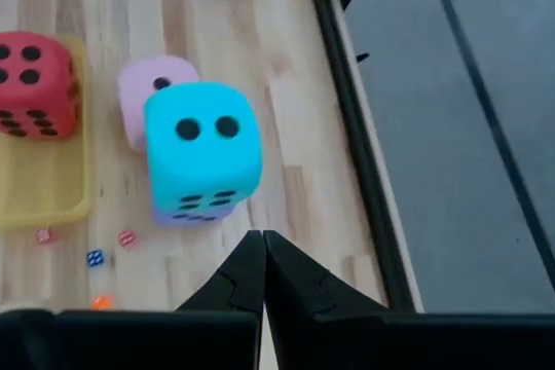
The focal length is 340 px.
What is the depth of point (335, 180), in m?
0.42
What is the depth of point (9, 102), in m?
0.29
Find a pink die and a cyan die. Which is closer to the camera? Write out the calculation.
Pink die: at (162, 71), depth ≈ 32.7 cm
Cyan die: at (201, 122), depth ≈ 22.8 cm
Comparison: 22.8 < 32.7
Answer: cyan die
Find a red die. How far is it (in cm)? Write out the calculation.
Pixel: (23, 78)
Opposite edges: (25, 32), (25, 136)
Size in pixels = 136 − 32 = 104 px
Real size ≈ 9.8 cm
Depth = focal length × real size / size in pixels = 340 × 9.8 / 104 = 32.0 cm
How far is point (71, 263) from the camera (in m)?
0.33
